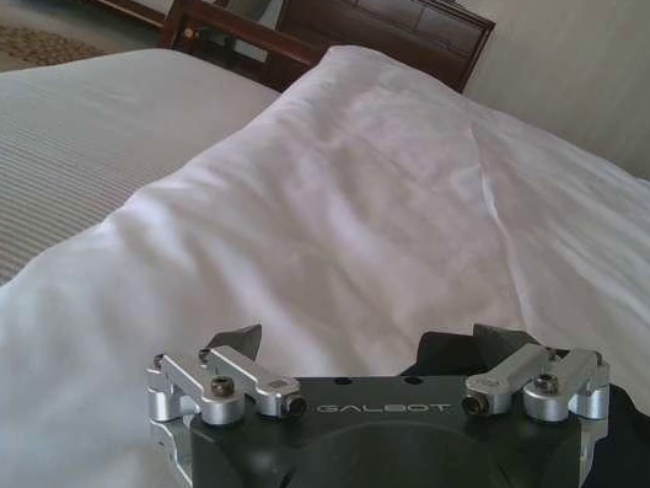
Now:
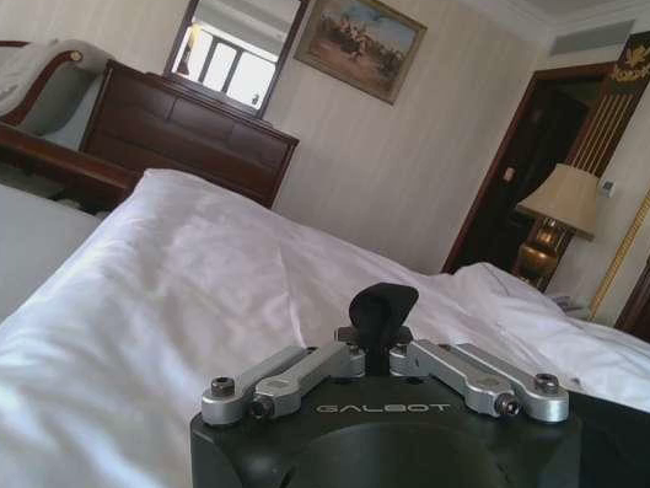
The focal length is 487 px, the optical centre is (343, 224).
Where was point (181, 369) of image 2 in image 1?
[349, 219]
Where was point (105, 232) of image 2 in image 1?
[286, 94]
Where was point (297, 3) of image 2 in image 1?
out of view
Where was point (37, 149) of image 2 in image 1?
[230, 24]
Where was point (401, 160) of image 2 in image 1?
[621, 48]
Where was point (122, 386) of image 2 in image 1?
[281, 224]
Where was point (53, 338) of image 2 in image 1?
[214, 167]
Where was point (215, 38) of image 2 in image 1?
out of view
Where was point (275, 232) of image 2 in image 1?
[465, 111]
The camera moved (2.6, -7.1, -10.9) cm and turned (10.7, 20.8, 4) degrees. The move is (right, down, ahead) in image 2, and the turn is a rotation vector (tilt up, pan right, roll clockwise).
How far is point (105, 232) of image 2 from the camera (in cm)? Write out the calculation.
Same point in image 1: (286, 94)
Lens distortion: small
With the camera's turn undone = (286, 94) rotated by (-10.7, -20.8, -4) degrees = (88, 190)
Parallax in y = 190 - 232 = -42 px
Pixels from centre = 190 - 224 = -34 px
Depth = (focal length × move down - pixels from centre × move ahead) / parallax = (487 × (-7.1) - (-34) × (-10.9)) / (-42) = (-3457.7 - 370.6) / (-42) = -3828.3 / (-42) = 91.2 cm
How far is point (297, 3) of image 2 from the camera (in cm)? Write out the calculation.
Same point in image 1: out of view, so can't triangulate
Estimated depth ≈ 324.3 cm
